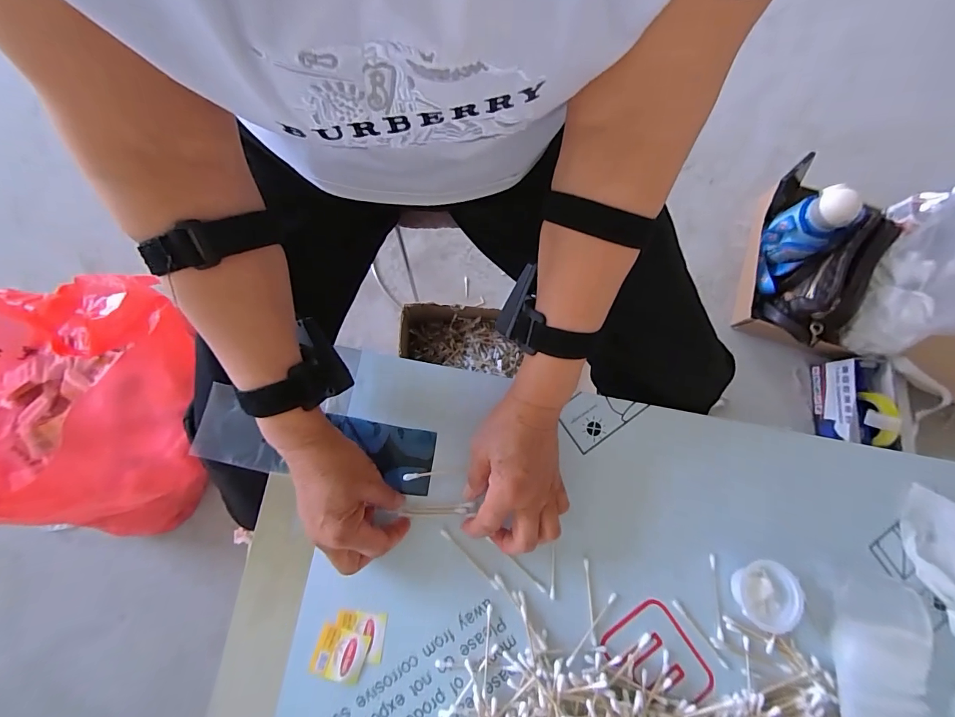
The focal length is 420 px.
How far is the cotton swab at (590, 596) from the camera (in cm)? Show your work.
Edges: (586, 557), (594, 645)
Actual size ≈ 8.1 cm
Apparent size = √((594 − 586)² + (645 − 557)²) = 88 px
Depth = focal length × actual size / apparent size = 420 × 8.1 / 88 = 38.7 cm
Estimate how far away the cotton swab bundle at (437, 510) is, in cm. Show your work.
Edges: (389, 512), (477, 508)
Actual size ≈ 8.1 cm
Apparent size = √((477 − 389)² + (512 − 508)²) = 88 px
Depth = focal length × actual size / apparent size = 420 × 8.1 / 88 = 38.7 cm
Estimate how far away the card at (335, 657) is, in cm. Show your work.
Edges: (348, 629), (331, 681)
Actual size ≈ 4.8 cm
Apparent size = √((348 − 331)² + (681 − 629)²) = 55 px
Depth = focal length × actual size / apparent size = 420 × 4.8 / 55 = 36.7 cm
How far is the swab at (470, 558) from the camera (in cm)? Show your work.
Edges: (440, 529), (499, 588)
Actual size ≈ 7.6 cm
Apparent size = √((499 − 440)² + (588 − 529)²) = 83 px
Depth = focal length × actual size / apparent size = 420 × 7.6 / 83 = 38.5 cm
